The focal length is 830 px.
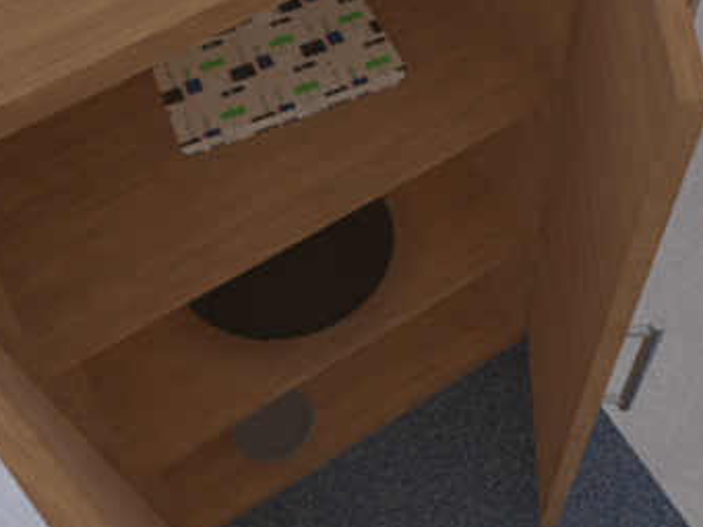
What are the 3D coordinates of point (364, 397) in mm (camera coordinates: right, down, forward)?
(14, 147, 902)

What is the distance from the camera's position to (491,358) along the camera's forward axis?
0.93 m

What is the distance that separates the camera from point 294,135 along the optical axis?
0.61 meters

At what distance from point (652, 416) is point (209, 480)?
1200 mm

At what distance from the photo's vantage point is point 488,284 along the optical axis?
3.091 feet

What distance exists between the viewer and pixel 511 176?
0.76 m

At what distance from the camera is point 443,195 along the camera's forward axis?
0.81m

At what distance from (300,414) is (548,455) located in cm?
27.0

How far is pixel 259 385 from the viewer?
0.71m

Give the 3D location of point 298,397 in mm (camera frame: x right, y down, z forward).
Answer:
(-57, 145, 892)

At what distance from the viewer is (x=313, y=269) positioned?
76.5cm

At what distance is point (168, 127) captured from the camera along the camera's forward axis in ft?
2.05

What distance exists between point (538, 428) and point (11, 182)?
545 mm

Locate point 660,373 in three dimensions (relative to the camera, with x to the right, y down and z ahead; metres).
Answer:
(0.674, 0.240, 1.820)

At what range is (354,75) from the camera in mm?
619
